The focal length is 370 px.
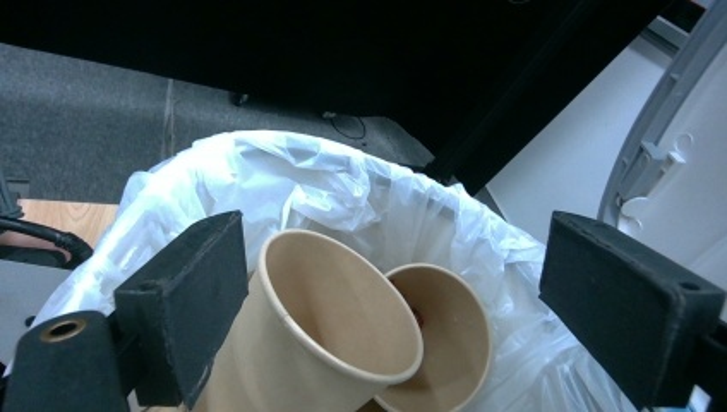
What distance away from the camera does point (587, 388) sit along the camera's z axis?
15.5cm

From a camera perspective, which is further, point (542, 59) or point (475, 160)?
point (475, 160)

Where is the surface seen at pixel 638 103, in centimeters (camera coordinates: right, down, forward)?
(94.8, -35.0, 126.9)

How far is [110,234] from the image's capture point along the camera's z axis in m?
0.111

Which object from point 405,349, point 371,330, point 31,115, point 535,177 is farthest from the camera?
point 535,177

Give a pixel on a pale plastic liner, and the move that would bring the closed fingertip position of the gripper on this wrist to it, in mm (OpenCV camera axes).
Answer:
(343,184), offset (-18, -17, 79)

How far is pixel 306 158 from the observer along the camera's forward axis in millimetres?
184

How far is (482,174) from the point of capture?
153.4 centimetres

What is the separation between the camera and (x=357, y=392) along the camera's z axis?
0.119 metres

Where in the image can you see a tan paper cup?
[321, 339]

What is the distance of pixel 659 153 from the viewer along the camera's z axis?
164 millimetres

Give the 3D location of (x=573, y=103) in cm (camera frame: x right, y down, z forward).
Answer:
(83.4, -40.2, 146.4)

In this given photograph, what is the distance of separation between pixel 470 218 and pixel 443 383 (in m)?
0.093

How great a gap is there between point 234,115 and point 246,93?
0.106 meters

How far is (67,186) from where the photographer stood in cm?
108.3

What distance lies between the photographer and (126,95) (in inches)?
54.65

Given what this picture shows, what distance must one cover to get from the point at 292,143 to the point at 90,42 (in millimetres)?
1576

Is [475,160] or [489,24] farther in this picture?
[475,160]

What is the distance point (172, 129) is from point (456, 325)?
1414 millimetres
